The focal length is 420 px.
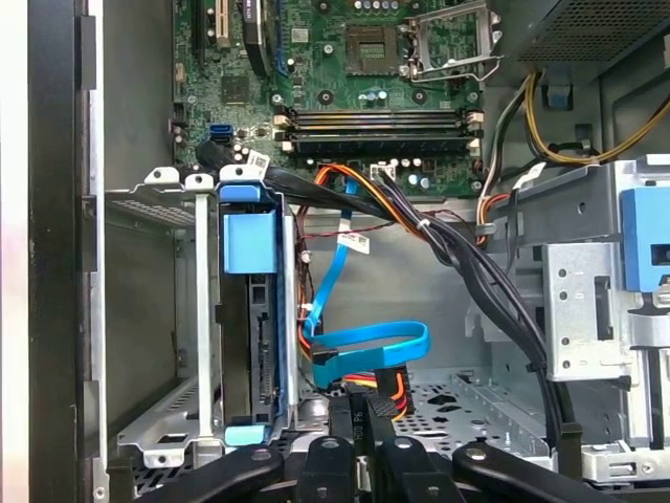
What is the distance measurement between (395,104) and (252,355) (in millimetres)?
236

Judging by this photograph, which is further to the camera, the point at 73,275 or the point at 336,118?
the point at 336,118

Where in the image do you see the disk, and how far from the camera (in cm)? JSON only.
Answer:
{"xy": [258, 347], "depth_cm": 18.6}

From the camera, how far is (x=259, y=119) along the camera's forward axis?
12.81 inches

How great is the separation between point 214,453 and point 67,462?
5.6 cm

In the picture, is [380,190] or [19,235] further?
[19,235]

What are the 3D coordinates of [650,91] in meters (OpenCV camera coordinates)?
(0.228, -0.119, 0.294)

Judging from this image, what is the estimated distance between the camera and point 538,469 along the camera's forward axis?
103 mm

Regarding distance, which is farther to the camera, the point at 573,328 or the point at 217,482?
the point at 573,328

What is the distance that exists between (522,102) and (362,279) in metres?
0.189

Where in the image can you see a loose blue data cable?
(367, 340)

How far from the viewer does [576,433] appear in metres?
0.173

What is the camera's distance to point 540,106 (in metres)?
0.345

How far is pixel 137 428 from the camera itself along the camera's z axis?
0.648 feet

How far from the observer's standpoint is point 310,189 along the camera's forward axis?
258 mm

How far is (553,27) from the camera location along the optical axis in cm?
26.3

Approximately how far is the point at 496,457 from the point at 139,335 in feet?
0.713

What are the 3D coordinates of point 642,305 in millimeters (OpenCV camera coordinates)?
(139, 21, 184)

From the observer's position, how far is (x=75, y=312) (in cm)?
16.4
